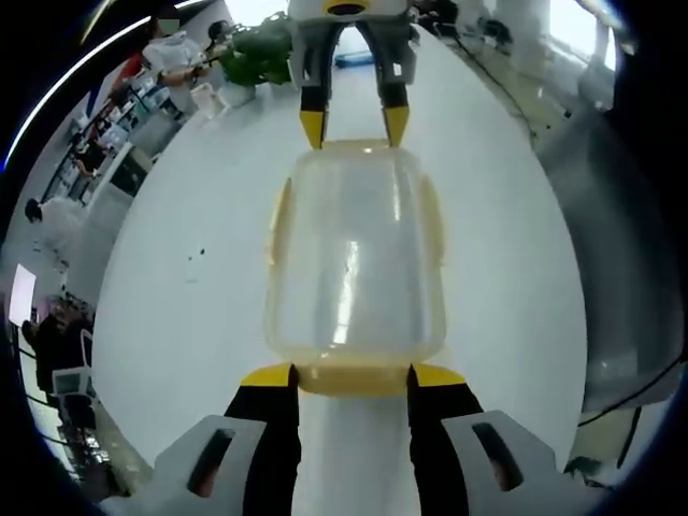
Input: I need to know if the point at <533, 260> is closer than 40 centimeters to the camera.
Output: Yes.
Input: What's the range from the camera to the point at <347, 145>?
Output: 18.6 centimeters.
Input: Say the depth of the point at <337, 135>.
Output: 37.6 centimeters.
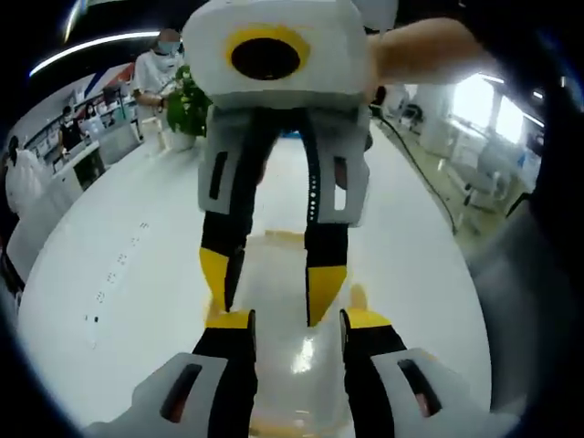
Input: I need to know if the point at <267, 343> is closer than 9.1 centimeters to the camera.
Output: No.
Input: What's the range from the camera to the point at <442, 224>?
Output: 31.1 centimeters.
Input: Say the depth of the point at <218, 300>.
Output: 10.9 centimeters.
